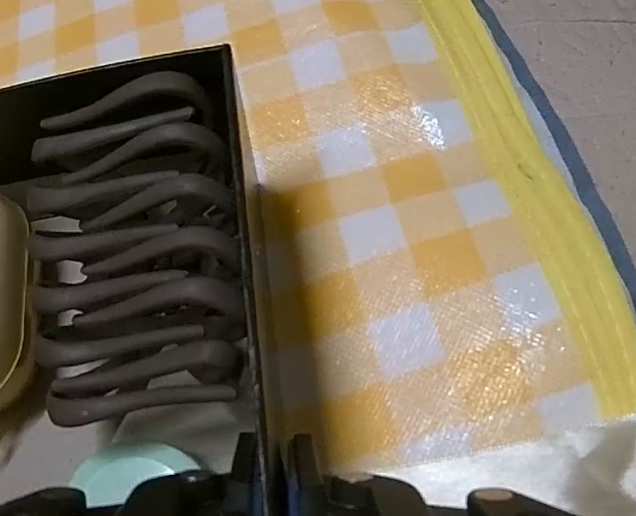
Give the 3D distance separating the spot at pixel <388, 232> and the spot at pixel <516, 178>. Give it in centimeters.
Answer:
Roughly 5.0 centimeters in a straight line.
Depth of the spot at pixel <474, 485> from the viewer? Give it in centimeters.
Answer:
The depth is 16.4 centimeters.
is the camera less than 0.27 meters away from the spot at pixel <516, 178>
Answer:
yes
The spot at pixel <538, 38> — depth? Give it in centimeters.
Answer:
The camera is 28.3 centimeters from the spot at pixel <538, 38>.
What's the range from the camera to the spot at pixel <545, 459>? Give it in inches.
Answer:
Approximately 6.3 inches.
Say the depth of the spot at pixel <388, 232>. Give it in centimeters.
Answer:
Approximately 20.9 centimeters.
